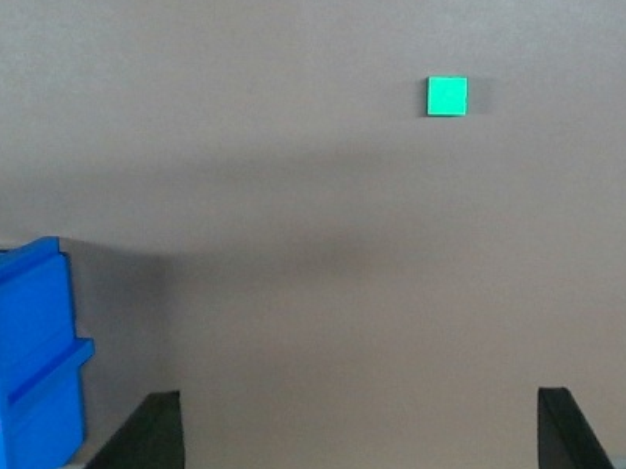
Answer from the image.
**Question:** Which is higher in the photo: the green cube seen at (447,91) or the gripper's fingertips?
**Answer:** The green cube seen at (447,91)

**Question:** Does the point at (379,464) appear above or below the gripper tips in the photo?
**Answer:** Below

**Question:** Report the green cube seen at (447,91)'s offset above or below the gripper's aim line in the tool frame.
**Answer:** Up by 9.5 cm

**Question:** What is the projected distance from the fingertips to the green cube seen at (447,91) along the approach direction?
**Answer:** 40.8 cm

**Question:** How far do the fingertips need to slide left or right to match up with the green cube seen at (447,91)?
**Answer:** Right by 5.8 cm

